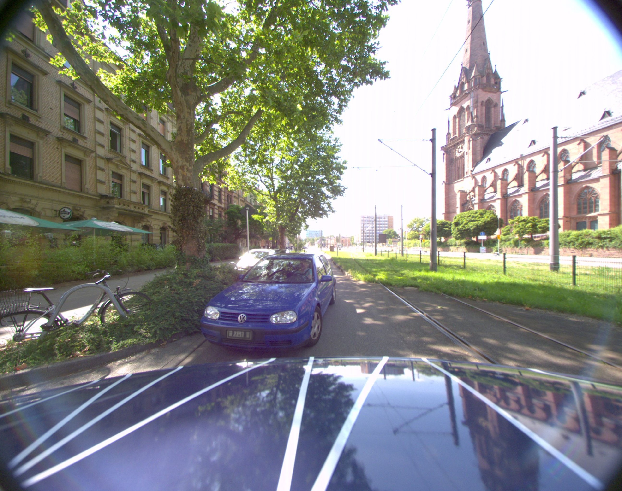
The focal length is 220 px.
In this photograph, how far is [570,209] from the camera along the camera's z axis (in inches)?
1460

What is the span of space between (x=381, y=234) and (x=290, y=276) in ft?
226

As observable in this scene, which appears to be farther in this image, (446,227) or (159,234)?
(446,227)

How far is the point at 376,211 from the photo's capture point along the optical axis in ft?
102

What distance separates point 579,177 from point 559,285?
48.2 m

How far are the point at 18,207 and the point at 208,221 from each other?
15.0m

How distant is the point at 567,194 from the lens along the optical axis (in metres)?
37.2

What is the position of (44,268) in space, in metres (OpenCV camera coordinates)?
(-9.58, 0.74, 7.82)

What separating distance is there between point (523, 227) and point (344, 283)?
35.3 m

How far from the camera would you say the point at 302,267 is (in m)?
4.46

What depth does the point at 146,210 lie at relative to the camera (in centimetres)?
1863

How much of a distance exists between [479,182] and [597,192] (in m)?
24.7

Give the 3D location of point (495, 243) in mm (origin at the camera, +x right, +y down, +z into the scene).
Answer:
(30565, -706, 36410)

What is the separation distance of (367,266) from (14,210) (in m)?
20.7

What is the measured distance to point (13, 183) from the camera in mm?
11081

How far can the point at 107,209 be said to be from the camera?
15.3m

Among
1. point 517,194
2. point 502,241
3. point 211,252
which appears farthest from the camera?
point 517,194

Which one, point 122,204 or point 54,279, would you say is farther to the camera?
point 122,204

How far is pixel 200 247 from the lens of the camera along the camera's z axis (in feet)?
20.6

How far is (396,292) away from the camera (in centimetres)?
778

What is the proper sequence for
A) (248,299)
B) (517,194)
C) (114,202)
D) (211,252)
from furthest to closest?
(517,194) > (211,252) > (114,202) > (248,299)

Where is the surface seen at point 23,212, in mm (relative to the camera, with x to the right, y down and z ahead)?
(-15566, -1897, 11761)

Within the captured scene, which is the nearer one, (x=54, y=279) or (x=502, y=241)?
(x=54, y=279)
